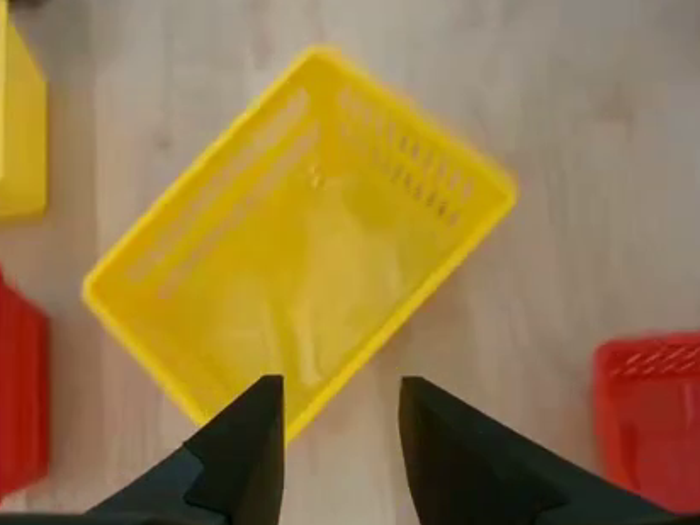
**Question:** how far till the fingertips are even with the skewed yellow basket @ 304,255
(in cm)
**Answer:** 17.3

